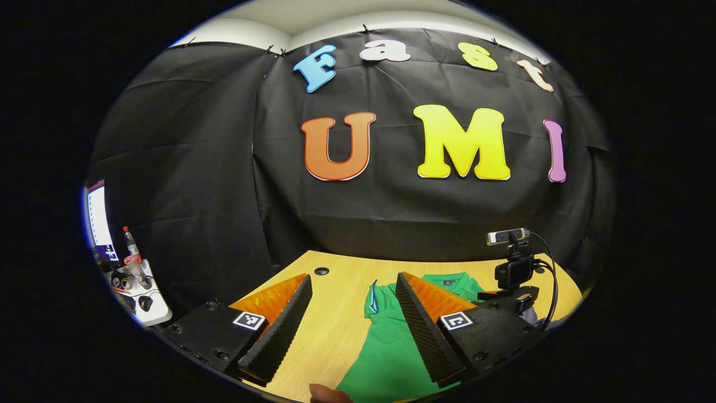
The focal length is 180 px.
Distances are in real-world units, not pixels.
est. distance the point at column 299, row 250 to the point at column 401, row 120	729 millimeters
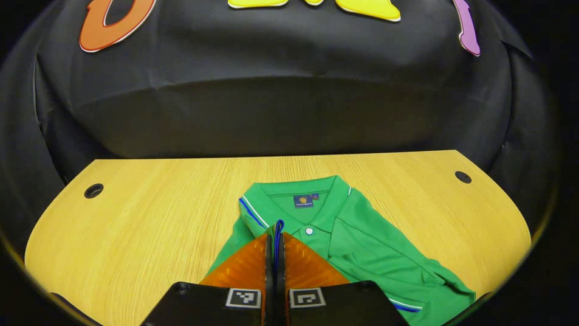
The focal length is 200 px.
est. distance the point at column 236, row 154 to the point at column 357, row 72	291 millimeters
